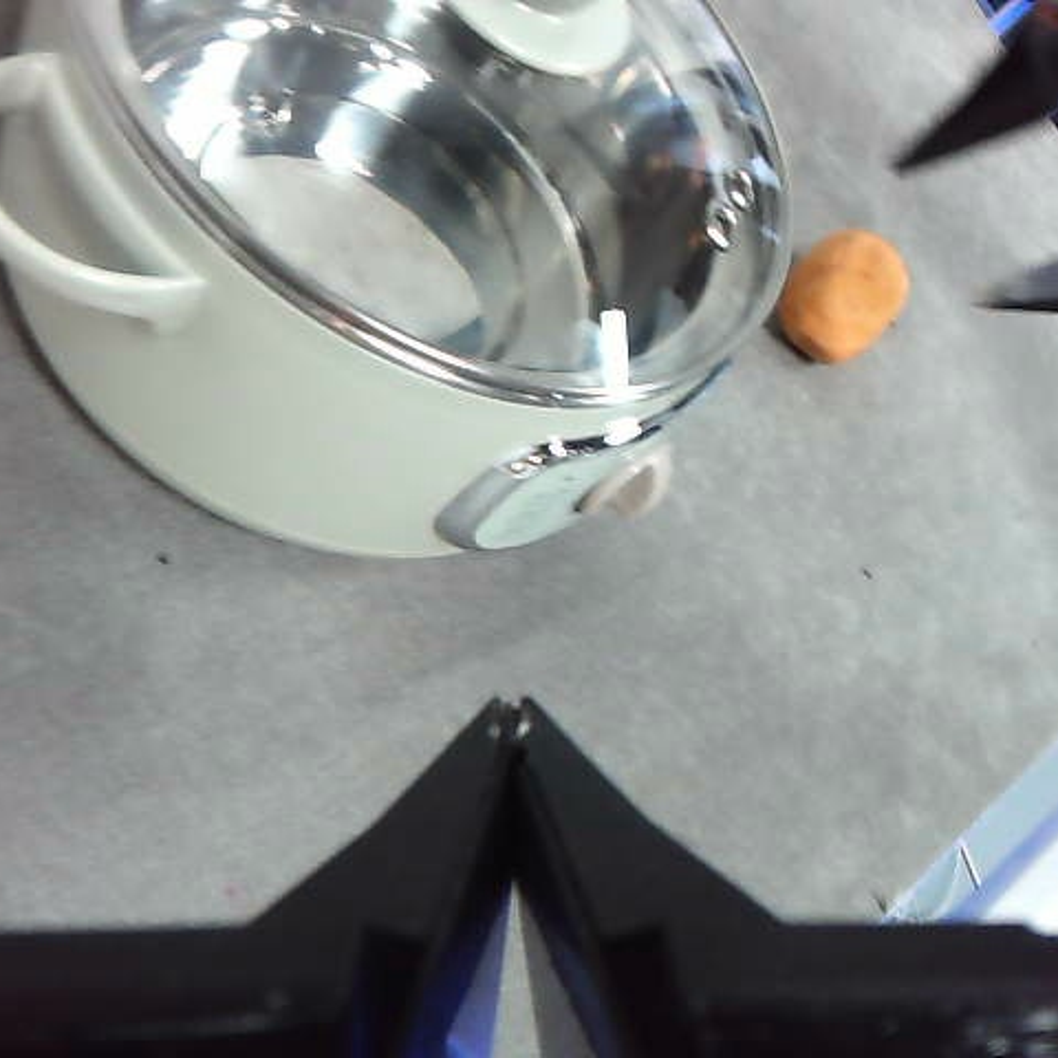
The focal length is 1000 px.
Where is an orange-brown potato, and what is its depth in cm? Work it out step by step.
Pixel: (849, 287)
Opposite edges: (794, 344), (892, 246)
Apparent span = √((892 - 794)² + (344 - 246)²) = 139 px
True span ≈ 7.2 cm
Distance from the camera = focal length · true span / apparent span = 1000 · 7.2 / 139 = 51.8 cm
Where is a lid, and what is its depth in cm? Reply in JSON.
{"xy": [521, 197], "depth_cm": 42.0}
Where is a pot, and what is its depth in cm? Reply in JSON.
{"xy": [393, 274], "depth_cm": 42.6}
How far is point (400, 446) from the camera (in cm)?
28.3
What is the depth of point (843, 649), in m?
0.490
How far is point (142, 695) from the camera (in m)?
0.326
